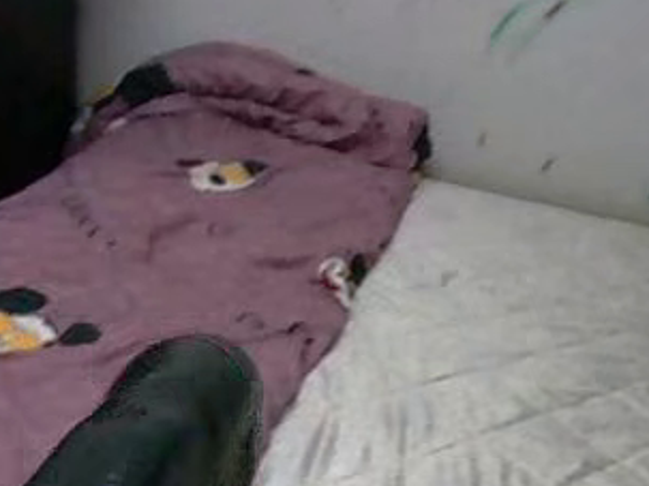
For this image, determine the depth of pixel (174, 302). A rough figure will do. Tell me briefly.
Seen from the camera, pixel (174, 302) lies at a depth of 930 millimeters.

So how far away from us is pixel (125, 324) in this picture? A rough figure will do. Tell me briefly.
In this image, the depth of pixel (125, 324) is roughly 883 millimeters.

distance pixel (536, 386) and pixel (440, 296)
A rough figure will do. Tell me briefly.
Taking depth into account, pixel (536, 386) and pixel (440, 296) are 208 millimeters apart.

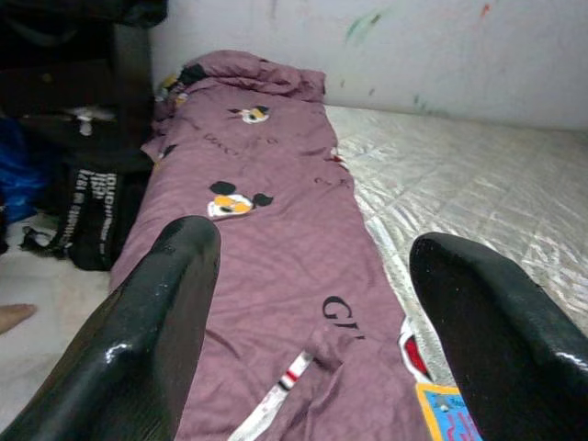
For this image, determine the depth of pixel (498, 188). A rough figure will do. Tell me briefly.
Seen from the camera, pixel (498, 188) lies at a depth of 1005 millimeters.

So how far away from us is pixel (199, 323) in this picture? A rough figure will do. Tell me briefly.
In this image, the depth of pixel (199, 323) is roughly 86 millimeters.

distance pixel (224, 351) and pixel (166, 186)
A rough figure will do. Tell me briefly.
Taking depth into account, pixel (224, 351) and pixel (166, 186) are 430 millimeters apart.

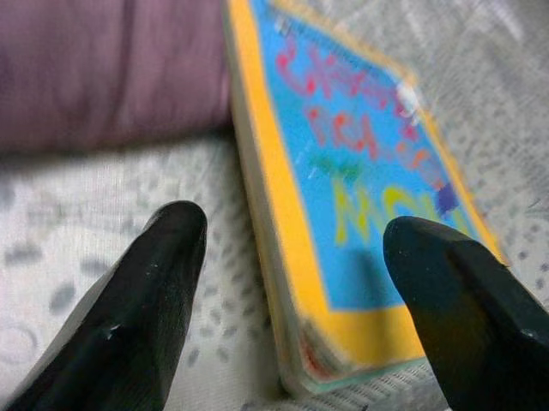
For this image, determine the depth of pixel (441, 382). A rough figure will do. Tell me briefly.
Seen from the camera, pixel (441, 382) lies at a depth of 77 millimeters.

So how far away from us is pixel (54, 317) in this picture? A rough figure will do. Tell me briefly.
In this image, the depth of pixel (54, 317) is roughly 84 millimeters.

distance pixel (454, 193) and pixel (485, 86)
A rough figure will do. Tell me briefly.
Taking depth into account, pixel (454, 193) and pixel (485, 86) are 169 millimeters apart.

